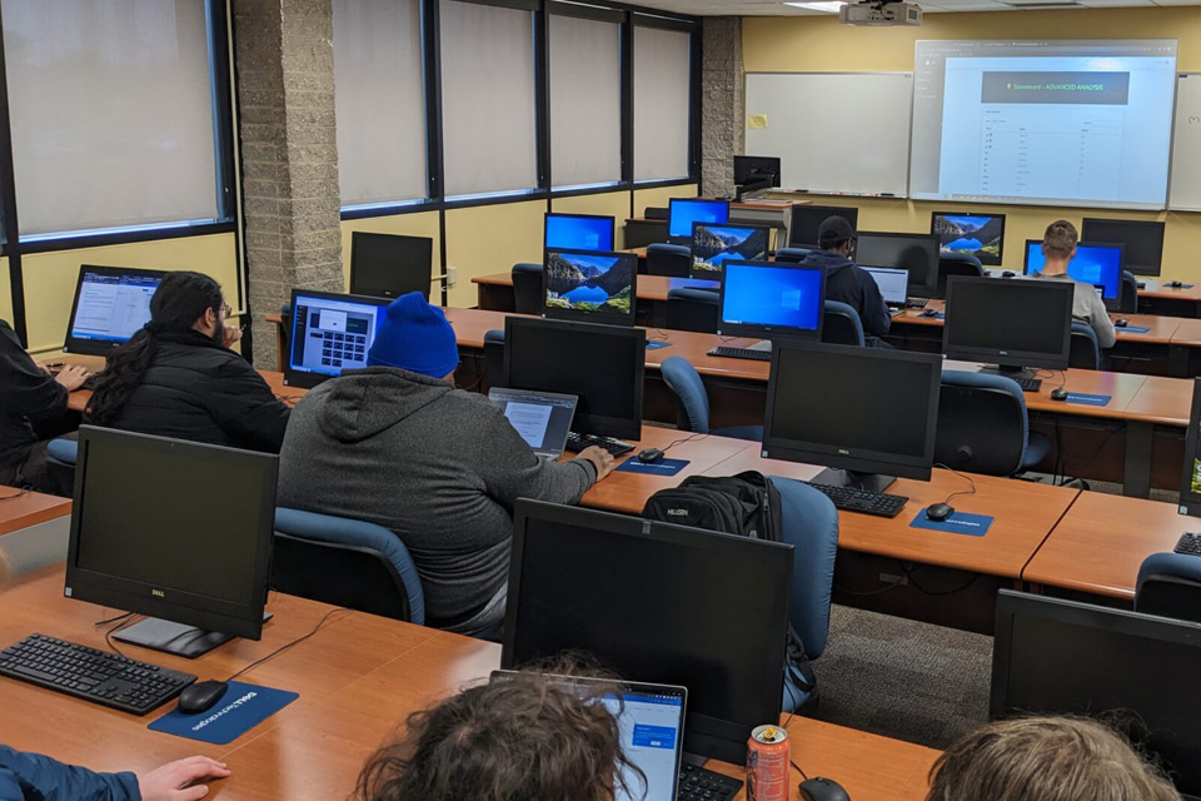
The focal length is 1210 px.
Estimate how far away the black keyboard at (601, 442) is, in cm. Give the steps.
Endpoints: (566, 441), (635, 449)
Actual size ≈ 24.1 cm
Size in the image = √((635 - 566)² + (449 - 441)²) = 69 px
Distance from the camera = focal length × actual size / size in the image = 1210 × 24.1 / 69 = 422.6 cm
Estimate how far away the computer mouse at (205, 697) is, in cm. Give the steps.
Endpoints: (178, 711), (226, 681)
Actual size ≈ 10.7 cm
Size in the image = √((226 - 178)² + (711 - 681)²) = 57 px
Distance from the camera = focal length × actual size / size in the image = 1210 × 10.7 / 57 = 227.1 cm
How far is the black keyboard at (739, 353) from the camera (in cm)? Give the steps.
Endpoints: (710, 350), (771, 356)
Actual size ≈ 29.5 cm
Size in the image = √((771 - 710)² + (356 - 350)²) = 61 px
Distance from the camera = focal length × actual size / size in the image = 1210 × 29.5 / 61 = 585.2 cm
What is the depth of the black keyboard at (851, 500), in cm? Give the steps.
Endpoints: (806, 483), (908, 500)
Actual size ≈ 30.3 cm
Size in the image = √((908 - 806)² + (500 - 483)²) = 103 px
Distance from the camera = focal length × actual size / size in the image = 1210 × 30.3 / 103 = 356.0 cm
